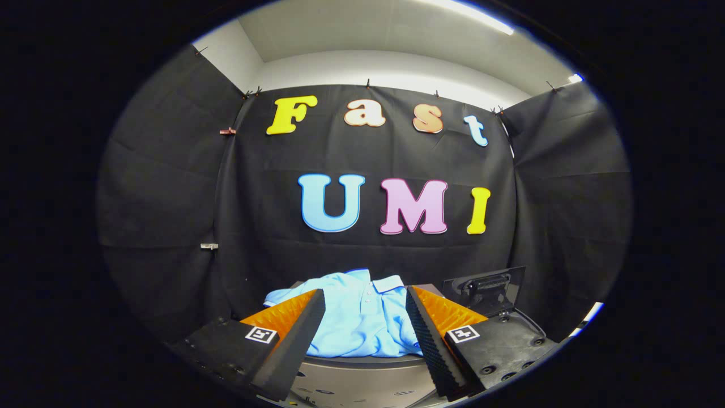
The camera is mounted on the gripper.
In terms of distance from the camera, does the surface at <449, 112> exceed the surface at <215, 204>? Write 1 for yes and 0 for no.
=> 1
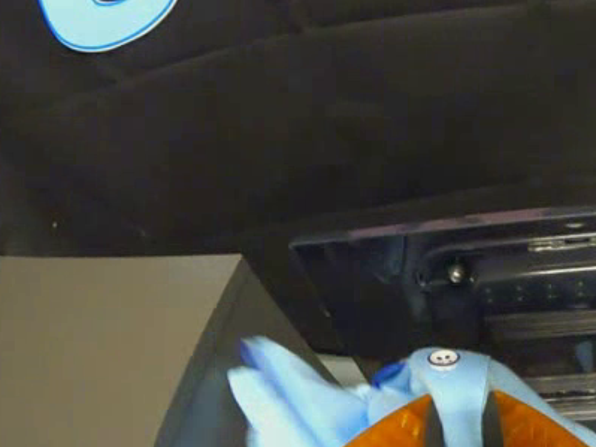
In terms of distance from the camera, does the surface at <459, 60> exceed the surface at <481, 150>? Write 1 for yes and 0 for no.
=> 0
